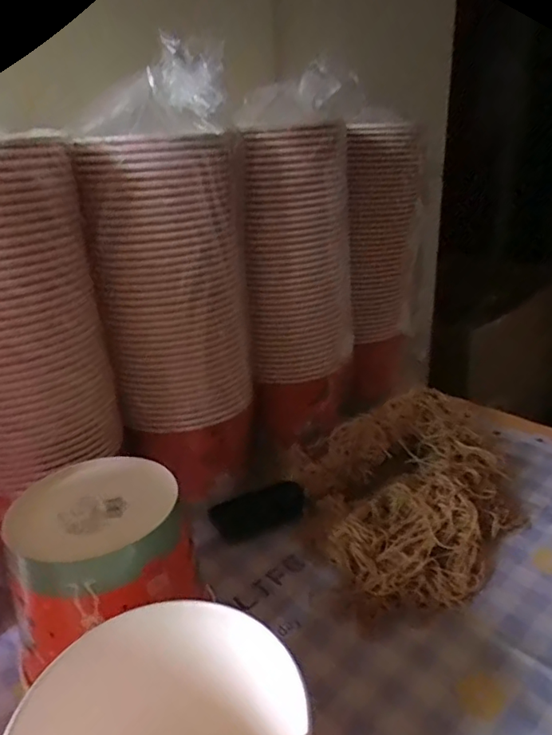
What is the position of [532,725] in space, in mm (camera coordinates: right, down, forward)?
(196, 274, 408)

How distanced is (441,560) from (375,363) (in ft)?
1.201

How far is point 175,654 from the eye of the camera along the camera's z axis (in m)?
0.361

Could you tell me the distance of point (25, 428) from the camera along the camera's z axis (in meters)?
0.472

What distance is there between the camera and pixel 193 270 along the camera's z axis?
1.728 ft

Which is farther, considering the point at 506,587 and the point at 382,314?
the point at 382,314

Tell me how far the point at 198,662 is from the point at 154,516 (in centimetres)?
10.3

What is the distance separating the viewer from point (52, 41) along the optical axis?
117.9 centimetres

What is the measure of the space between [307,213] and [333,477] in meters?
0.312

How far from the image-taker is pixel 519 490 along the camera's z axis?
2.163 ft

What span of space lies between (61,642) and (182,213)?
37.0 cm

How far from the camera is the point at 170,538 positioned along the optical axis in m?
0.400

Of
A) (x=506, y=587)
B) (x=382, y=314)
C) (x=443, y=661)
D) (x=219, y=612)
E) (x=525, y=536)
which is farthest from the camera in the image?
(x=382, y=314)

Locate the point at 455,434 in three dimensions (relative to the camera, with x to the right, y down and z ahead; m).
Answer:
(0.229, 0.085, 0.682)

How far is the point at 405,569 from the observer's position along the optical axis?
503 millimetres

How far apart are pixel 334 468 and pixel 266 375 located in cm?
14.5

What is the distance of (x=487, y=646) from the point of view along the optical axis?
18.38 inches

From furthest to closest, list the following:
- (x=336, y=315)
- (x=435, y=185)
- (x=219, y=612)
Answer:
(x=435, y=185) > (x=336, y=315) > (x=219, y=612)

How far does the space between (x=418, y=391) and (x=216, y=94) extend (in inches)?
18.83

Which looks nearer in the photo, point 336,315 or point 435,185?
point 336,315

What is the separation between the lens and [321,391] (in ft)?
2.340

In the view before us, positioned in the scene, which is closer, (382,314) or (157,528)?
(157,528)

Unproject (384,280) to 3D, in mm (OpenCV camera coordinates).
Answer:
(159, -128, 785)
